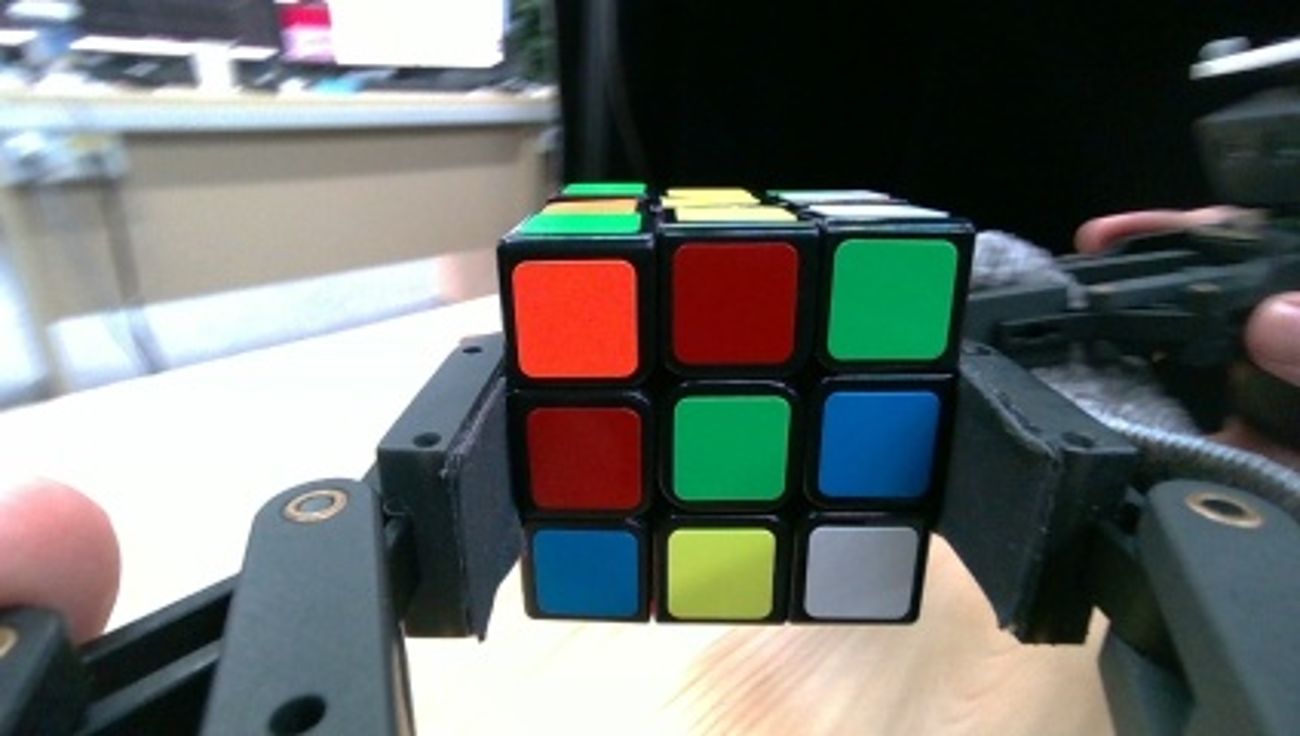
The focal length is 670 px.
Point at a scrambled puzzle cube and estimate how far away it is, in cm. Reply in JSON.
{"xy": [734, 317], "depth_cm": 8.4}
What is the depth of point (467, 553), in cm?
7.7
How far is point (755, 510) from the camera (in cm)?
9.3
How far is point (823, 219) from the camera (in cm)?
8.2
